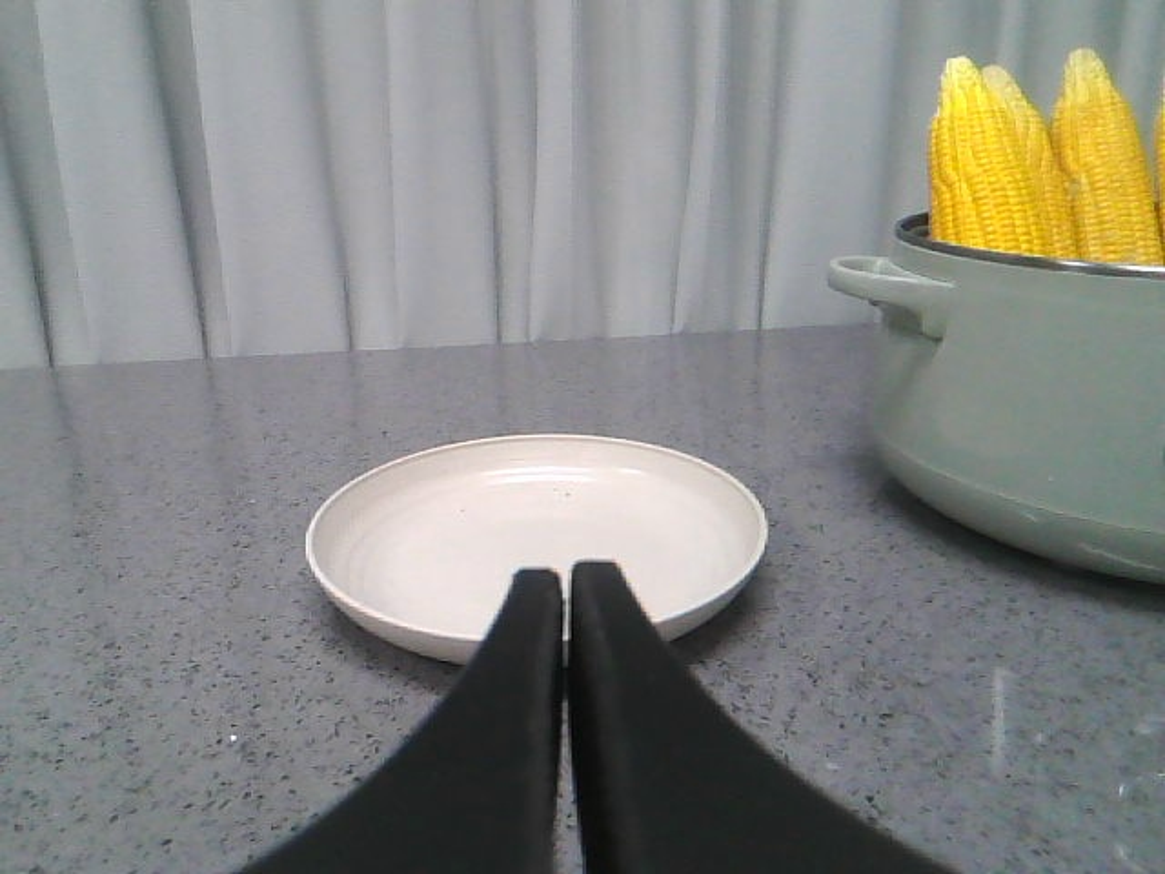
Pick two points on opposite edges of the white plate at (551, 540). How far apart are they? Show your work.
Actual span ≈ 19.1 cm
Edges: (312, 568), (764, 517)
Span in the image = √((764 - 312)² + (568 - 517)²) = 455 px
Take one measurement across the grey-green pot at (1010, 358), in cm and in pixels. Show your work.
Actual span ≈ 12.0 cm
Edges: (973, 527), (1034, 257)
Span in the image = √((1034 - 973)² + (527 - 257)²) = 277 px
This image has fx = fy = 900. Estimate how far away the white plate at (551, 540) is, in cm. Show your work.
Depth = focal length × actual span / span in the image = 900 × 19.1 / 455 = 37.8 cm
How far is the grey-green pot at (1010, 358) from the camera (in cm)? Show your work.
Depth = focal length × actual span / span in the image = 900 × 12.0 / 277 = 39.0 cm
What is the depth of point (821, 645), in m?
0.347
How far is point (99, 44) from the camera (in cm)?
68.7
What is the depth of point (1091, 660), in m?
0.335
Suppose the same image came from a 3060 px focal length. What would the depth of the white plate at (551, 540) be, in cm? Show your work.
Depth = focal length × actual span / span in the image = 3060 × 19.1 / 455 = 128.5 cm
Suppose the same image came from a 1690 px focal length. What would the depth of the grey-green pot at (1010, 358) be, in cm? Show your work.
Depth = focal length × actual span / span in the image = 1690 × 12.0 / 277 = 73.2 cm
